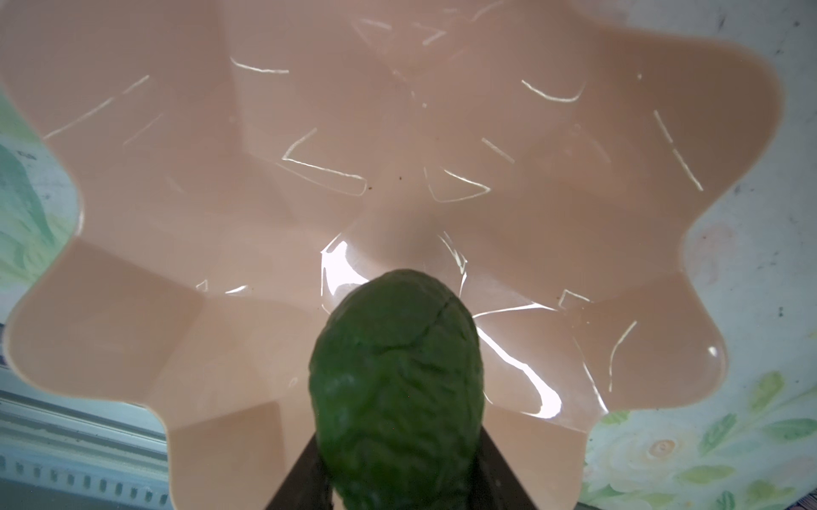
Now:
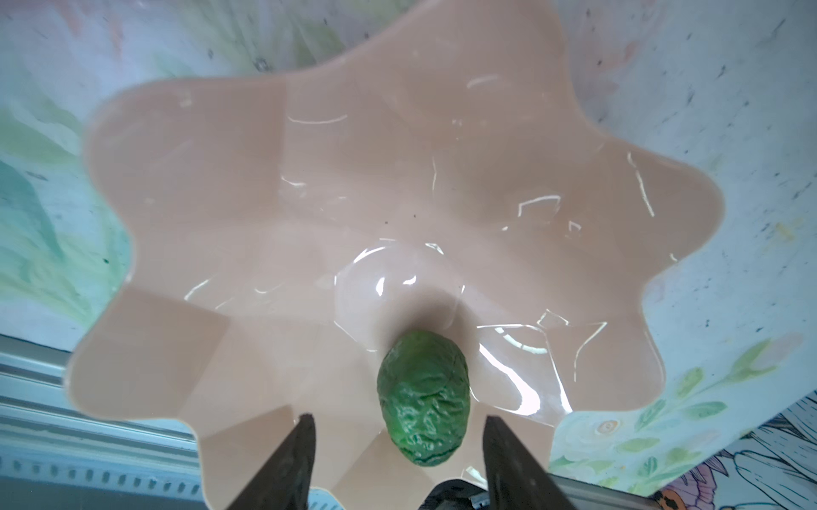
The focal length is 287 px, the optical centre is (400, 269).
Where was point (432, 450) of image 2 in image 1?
moved
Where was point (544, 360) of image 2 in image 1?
[568, 350]
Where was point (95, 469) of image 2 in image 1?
[92, 475]
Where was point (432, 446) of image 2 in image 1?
moved
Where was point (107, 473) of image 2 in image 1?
[104, 481]
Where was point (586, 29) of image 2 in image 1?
out of view
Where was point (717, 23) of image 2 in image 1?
out of view
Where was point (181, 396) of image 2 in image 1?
[147, 379]
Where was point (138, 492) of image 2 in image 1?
[135, 504]
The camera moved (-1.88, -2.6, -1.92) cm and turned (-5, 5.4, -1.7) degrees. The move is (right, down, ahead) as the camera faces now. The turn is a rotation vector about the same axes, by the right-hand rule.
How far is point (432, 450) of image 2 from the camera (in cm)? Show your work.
Same point in image 1: it moved, so can't triangulate
Depth ≈ 14.4 cm
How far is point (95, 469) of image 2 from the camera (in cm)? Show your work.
Same point in image 1: (92, 475)
Lens distortion: small, but non-square pixels can throw off triangulation
Depth ≈ 22.7 cm
